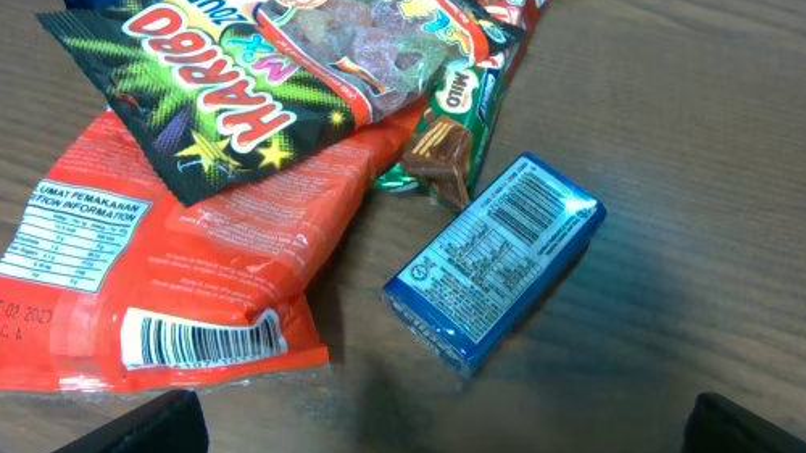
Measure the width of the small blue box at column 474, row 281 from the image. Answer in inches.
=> 1.5
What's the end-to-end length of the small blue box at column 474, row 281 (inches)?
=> 3.0
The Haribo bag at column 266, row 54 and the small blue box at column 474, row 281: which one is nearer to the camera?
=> small blue box
